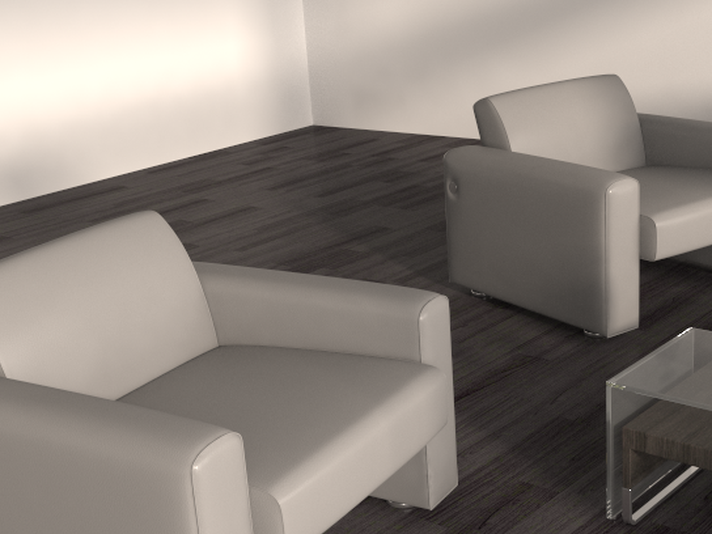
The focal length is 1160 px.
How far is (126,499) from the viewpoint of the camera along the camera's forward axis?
2.01 m

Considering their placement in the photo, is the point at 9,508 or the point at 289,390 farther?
the point at 289,390

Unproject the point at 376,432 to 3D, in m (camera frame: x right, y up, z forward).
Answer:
(0.04, -0.33, 2.29)

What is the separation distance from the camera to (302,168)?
667 centimetres

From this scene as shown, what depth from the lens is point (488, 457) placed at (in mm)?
3010

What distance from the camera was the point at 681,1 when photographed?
6020 millimetres

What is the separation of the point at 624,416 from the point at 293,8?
18.4ft

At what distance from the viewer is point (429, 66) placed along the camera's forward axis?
7.22 m

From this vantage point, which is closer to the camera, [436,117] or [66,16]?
[66,16]

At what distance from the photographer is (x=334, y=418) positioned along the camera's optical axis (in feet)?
7.56

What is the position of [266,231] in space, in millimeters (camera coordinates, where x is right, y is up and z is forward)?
(-416, 166, 5383)

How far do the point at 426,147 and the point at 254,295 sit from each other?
432 centimetres

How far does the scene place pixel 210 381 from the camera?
258 cm

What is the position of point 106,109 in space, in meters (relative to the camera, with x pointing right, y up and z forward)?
(-1.45, 0.91, 6.74)

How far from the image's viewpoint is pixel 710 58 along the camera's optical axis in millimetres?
5995

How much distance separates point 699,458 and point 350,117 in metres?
5.57

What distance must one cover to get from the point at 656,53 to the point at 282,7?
2.61m

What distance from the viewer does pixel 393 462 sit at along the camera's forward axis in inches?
92.8

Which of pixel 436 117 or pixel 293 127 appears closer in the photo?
pixel 436 117

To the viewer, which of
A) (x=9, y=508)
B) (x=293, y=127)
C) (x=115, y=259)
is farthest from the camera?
(x=293, y=127)

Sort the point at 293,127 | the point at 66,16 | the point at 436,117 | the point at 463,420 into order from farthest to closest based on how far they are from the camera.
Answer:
the point at 293,127
the point at 436,117
the point at 66,16
the point at 463,420

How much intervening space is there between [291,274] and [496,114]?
1.56m

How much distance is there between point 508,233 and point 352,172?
8.54ft
